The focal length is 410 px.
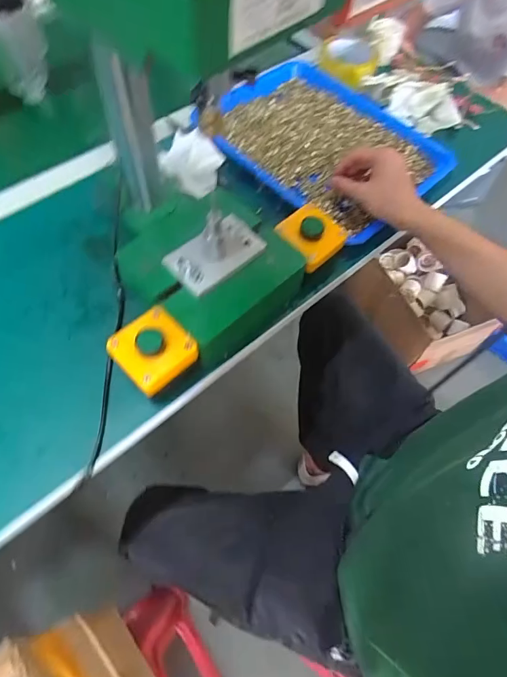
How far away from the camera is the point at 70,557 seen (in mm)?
971

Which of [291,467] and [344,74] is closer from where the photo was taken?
[344,74]

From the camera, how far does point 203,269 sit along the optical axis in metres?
0.434

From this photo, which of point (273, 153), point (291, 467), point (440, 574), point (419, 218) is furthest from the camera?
point (291, 467)

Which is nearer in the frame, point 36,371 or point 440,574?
point 440,574

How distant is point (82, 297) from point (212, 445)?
2.209 ft

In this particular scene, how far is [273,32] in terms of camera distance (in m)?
0.214

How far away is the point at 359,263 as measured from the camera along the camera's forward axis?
1.758 ft

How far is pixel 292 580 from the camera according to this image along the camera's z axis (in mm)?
495

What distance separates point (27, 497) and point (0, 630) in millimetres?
642

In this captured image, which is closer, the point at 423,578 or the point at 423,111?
the point at 423,578

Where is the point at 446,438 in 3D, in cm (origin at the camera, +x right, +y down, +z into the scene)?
(18.9, 9.9, 40.2)

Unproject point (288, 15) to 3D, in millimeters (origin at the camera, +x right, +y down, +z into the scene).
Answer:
(18, -166, 211)

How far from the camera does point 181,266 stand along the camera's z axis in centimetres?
43.2

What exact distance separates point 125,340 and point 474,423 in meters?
0.335

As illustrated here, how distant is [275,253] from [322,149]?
0.808 feet

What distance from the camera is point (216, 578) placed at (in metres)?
0.537

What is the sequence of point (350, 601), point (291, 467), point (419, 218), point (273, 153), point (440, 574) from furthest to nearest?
point (291, 467) → point (273, 153) → point (419, 218) → point (350, 601) → point (440, 574)

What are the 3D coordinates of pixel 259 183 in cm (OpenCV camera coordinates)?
(0.8, -21.4, 56.6)

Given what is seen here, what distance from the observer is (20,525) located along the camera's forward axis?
1.275 ft

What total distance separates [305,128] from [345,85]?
0.108 m

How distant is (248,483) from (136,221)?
800 millimetres

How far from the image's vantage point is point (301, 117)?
2.060 ft
